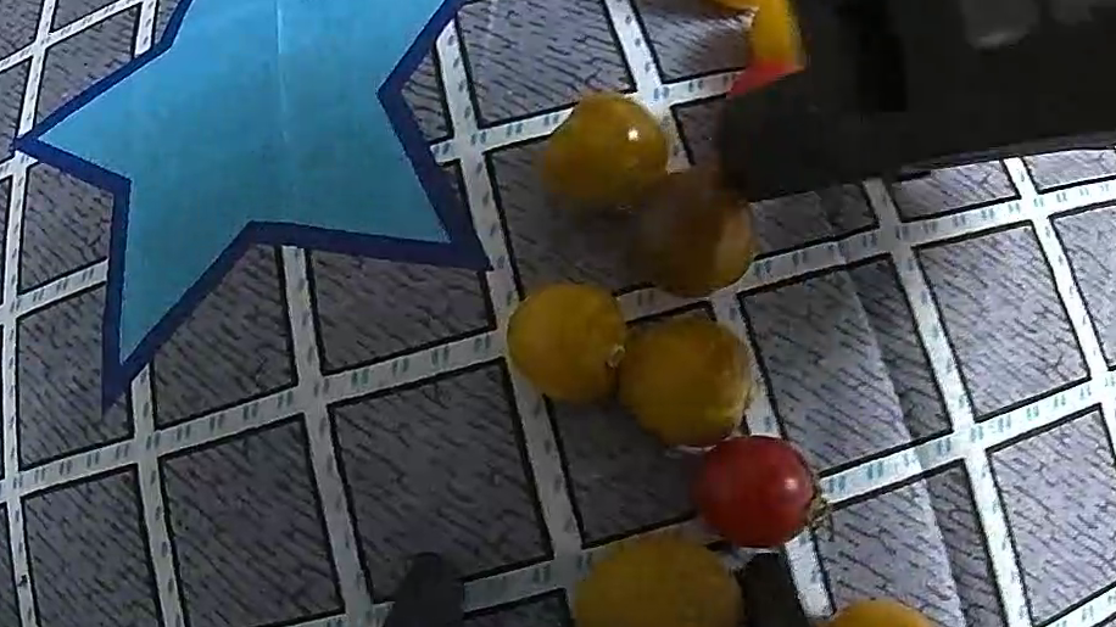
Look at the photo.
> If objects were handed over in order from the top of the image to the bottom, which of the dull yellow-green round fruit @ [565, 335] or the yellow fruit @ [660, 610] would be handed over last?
the yellow fruit
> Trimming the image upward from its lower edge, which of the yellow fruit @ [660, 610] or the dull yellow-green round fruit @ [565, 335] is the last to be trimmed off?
the dull yellow-green round fruit
